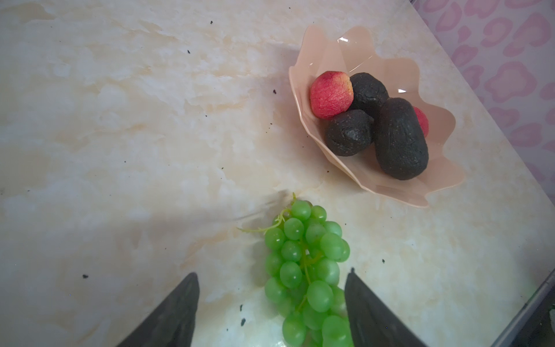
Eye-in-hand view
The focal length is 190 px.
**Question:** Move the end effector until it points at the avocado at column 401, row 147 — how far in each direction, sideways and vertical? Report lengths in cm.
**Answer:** right 14.7, up 1.5

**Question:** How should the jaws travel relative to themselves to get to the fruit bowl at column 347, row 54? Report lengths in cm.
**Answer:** right 12.1, up 10.6, forward 27.7

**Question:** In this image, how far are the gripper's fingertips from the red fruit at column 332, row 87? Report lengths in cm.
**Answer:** 21.2

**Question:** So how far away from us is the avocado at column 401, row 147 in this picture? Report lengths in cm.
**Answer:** 21.4

